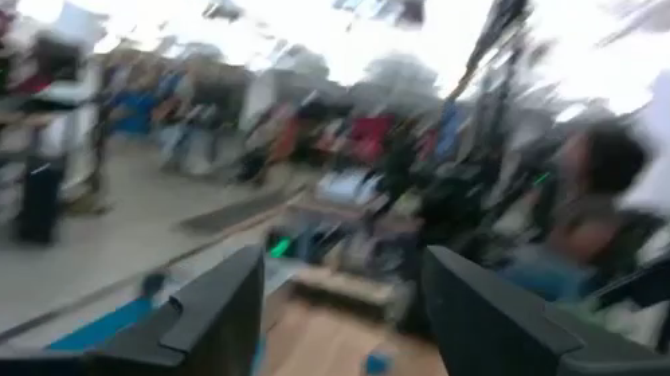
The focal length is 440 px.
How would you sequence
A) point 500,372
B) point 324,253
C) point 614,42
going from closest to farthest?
point 500,372
point 324,253
point 614,42

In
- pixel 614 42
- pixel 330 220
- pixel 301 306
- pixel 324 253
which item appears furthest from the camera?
pixel 614 42

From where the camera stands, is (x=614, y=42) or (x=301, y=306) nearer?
(x=301, y=306)

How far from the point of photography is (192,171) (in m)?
5.262

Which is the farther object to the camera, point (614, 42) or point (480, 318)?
point (614, 42)

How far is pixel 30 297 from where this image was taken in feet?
7.387

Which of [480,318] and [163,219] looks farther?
[163,219]

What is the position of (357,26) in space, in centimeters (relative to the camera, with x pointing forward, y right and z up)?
(474.1, 23.9, 175.3)

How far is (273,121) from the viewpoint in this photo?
16.555ft

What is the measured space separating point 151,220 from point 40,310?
74.07 inches

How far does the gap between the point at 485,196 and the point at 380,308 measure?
29.4cm

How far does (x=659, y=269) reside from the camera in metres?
0.690

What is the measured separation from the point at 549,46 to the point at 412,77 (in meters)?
1.333

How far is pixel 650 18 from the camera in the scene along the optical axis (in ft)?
12.162

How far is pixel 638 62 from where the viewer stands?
3.766 metres

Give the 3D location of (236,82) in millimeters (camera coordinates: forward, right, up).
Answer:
(5010, -1145, 1225)

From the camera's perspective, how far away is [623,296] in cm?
71.2

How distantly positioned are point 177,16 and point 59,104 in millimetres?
1948

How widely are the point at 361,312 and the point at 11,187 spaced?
4.016 metres

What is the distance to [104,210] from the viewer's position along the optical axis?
13.254ft

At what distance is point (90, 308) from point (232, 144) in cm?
308.1

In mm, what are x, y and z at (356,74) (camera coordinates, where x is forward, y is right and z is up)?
(4820, 228, 1248)

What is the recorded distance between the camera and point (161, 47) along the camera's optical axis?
493.0 cm
